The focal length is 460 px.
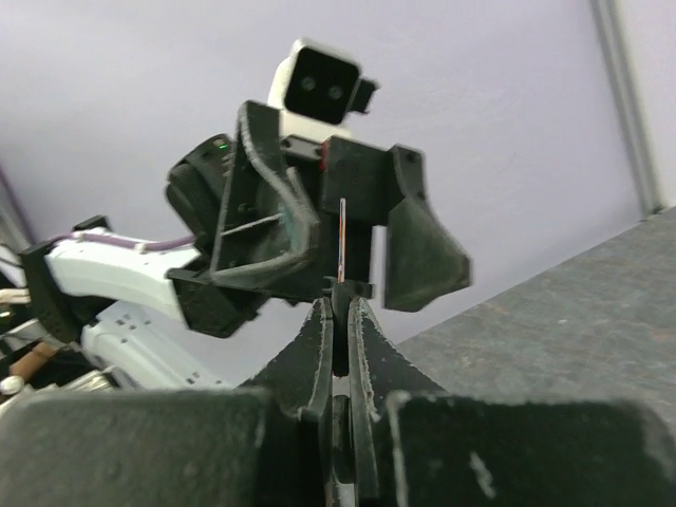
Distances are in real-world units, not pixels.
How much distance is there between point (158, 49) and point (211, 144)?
0.47 m

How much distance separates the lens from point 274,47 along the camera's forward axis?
2.330 ft

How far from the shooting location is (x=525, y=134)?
79.6 centimetres

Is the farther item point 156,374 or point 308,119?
point 156,374

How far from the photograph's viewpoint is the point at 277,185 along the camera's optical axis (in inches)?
7.97

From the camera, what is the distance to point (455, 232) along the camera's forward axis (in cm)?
82.9

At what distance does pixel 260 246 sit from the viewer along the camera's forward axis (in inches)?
8.67

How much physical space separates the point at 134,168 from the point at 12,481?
78.0cm

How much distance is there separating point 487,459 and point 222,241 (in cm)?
20.8

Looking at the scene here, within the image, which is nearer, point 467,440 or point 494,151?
point 467,440

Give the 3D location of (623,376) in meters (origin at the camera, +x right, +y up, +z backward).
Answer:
(0.330, -0.142, -0.515)

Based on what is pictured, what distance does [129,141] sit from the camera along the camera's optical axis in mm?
721

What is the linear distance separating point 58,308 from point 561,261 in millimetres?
823

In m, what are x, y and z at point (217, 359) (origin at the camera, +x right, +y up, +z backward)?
(-0.221, -0.195, -0.840)

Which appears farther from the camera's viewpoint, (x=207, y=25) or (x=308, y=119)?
(x=207, y=25)

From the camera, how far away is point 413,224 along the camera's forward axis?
233 millimetres

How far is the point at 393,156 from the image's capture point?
10.79 inches
